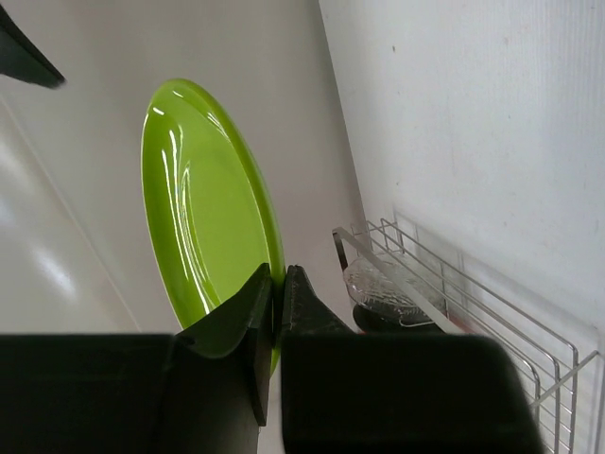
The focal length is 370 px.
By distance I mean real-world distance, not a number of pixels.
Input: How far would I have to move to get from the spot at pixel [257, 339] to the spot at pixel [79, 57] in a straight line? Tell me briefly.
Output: Straight line: 66.7 centimetres.
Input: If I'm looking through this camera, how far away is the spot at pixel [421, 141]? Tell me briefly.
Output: About 49.0 centimetres from the camera.
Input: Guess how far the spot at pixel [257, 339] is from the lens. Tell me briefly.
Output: 7.9 centimetres.
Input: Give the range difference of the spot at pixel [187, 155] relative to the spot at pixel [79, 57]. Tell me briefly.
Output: Approximately -37.9 centimetres.
